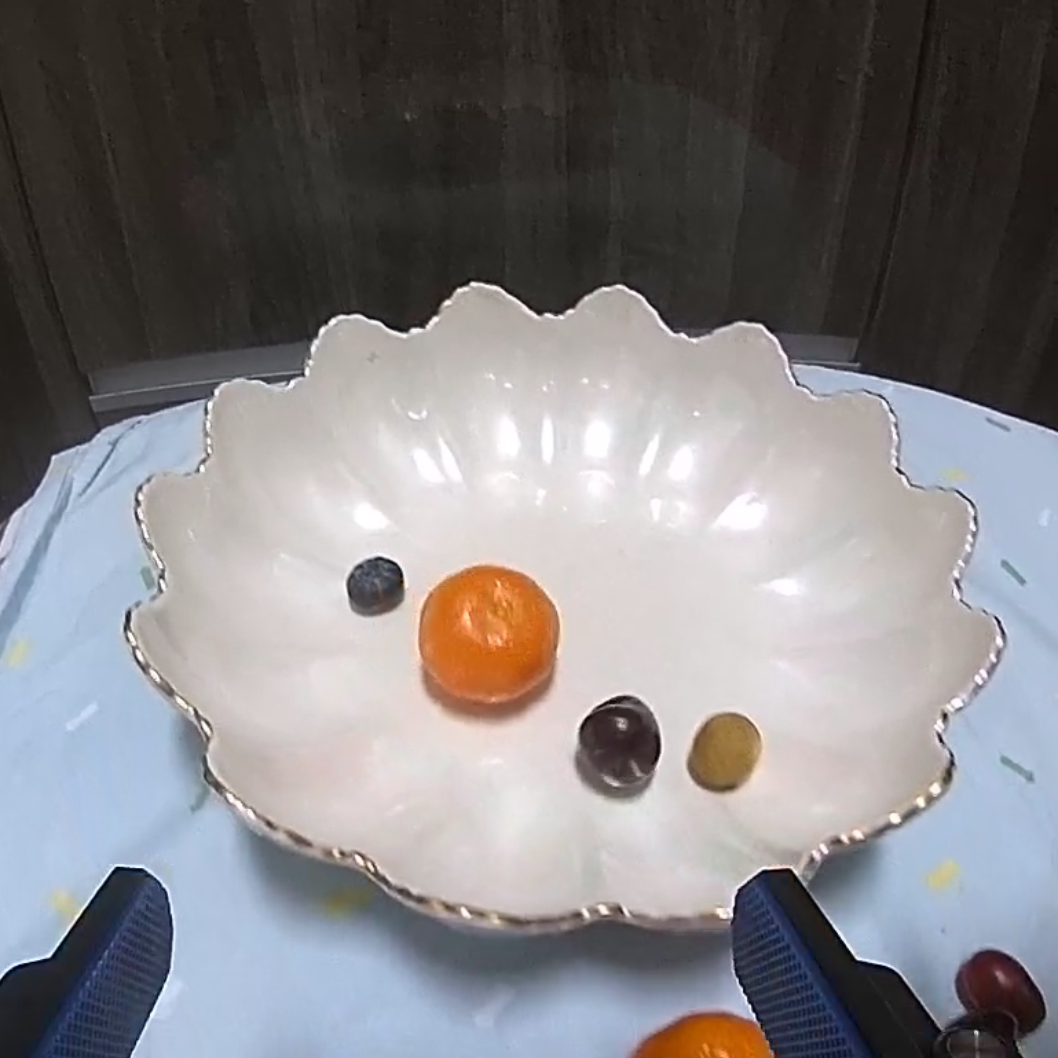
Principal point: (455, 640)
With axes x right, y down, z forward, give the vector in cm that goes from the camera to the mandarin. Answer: (1.2, -0.6, 26.5)
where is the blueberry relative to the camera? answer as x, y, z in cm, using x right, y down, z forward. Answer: (-2.7, -2.6, 30.6)
